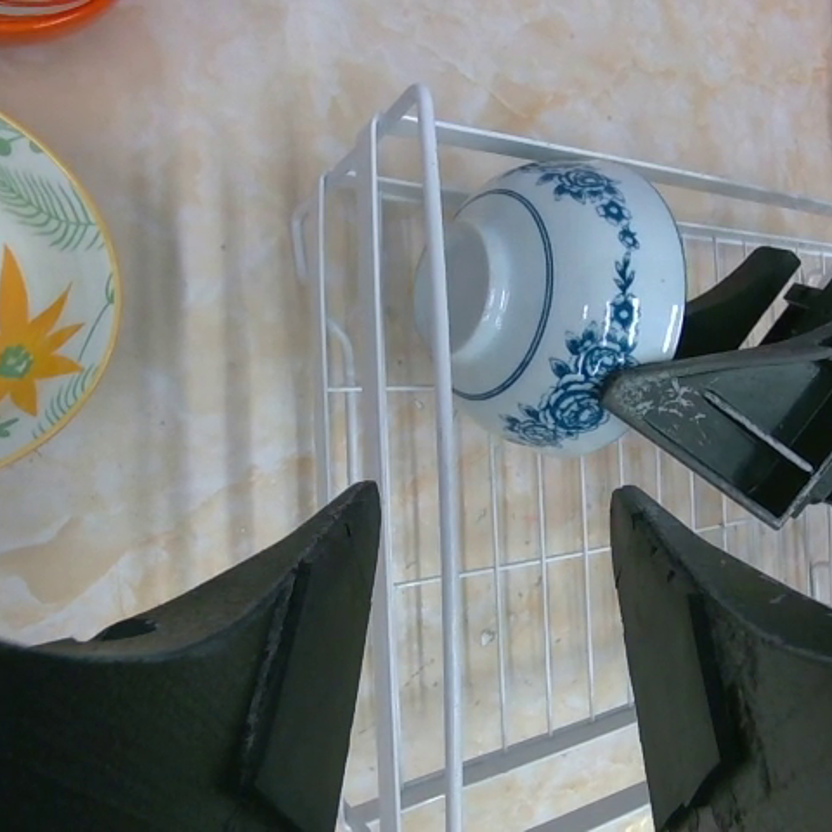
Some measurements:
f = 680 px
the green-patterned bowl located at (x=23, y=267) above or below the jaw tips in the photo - above
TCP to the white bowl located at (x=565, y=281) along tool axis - 9.3 centimeters
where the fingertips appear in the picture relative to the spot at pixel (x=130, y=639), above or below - above
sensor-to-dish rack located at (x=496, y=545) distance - 36.4 centimeters
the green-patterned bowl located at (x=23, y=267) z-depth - 23.4 centimeters
